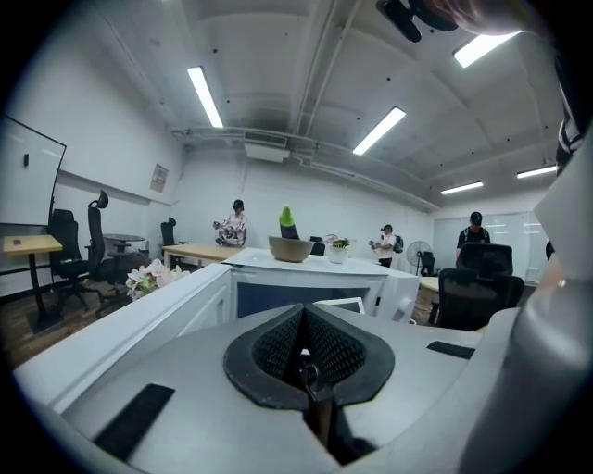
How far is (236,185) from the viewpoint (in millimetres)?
3149

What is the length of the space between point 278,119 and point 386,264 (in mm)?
4120

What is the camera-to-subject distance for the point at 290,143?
9.392ft

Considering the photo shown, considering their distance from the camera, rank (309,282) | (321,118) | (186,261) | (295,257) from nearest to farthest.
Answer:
(309,282) < (295,257) < (321,118) < (186,261)

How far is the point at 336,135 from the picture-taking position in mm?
2905

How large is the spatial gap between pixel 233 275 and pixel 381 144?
4.179 meters

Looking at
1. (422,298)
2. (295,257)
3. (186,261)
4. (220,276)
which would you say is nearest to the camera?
(220,276)

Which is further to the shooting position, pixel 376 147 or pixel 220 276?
pixel 376 147

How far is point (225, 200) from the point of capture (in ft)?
10.192

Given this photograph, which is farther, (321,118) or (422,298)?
(321,118)

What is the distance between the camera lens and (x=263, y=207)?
129.24 inches

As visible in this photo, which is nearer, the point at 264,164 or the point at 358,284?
the point at 358,284

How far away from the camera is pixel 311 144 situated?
2937 millimetres

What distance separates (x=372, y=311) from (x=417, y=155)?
457.3cm

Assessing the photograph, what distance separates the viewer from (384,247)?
9.926ft

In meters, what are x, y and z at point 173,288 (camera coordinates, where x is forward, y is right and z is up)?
(0.112, -0.131, -0.055)

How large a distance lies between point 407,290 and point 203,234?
3.770m

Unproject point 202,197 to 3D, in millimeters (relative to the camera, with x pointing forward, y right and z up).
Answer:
(2988, -2400, 948)

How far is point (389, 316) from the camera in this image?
0.933 ft

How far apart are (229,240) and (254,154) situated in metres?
2.048

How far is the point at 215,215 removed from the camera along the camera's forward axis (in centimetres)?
306.2

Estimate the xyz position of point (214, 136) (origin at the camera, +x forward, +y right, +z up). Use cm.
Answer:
(243.9, -189.4, 221.4)

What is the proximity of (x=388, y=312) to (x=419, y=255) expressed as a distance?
4.893m
